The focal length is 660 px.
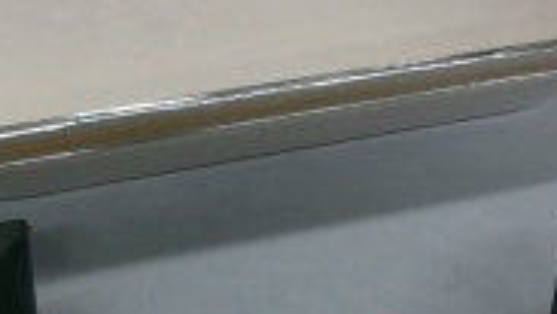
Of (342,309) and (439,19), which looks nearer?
(342,309)

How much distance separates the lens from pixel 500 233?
4.49 inches

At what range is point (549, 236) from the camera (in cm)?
11.4

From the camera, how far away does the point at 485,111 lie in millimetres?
123

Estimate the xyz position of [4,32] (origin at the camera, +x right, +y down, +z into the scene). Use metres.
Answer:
(-0.054, -0.025, 0.130)

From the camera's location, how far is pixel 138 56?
5.07 inches

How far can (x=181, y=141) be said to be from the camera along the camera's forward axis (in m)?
0.098

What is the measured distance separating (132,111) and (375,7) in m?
0.068

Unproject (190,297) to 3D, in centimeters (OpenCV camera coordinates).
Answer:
(-1.4, 2.2, 10.3)

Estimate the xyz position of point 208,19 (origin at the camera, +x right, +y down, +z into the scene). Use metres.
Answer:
(-0.014, -0.028, 0.136)

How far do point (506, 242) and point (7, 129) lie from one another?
0.267ft

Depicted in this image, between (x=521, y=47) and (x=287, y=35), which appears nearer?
(x=521, y=47)

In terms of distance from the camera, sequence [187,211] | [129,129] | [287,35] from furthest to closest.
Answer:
[287,35], [187,211], [129,129]

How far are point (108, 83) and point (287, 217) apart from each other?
0.043m

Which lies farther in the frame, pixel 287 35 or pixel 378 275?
pixel 287 35

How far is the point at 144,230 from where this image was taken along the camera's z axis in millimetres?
110

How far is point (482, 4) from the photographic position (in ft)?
0.463

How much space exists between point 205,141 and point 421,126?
4.4 cm

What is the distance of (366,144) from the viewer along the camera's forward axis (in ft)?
0.406

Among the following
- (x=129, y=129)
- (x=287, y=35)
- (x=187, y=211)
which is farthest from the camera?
(x=287, y=35)

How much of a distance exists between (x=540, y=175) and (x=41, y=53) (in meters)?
0.096

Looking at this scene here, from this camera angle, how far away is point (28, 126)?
89 mm
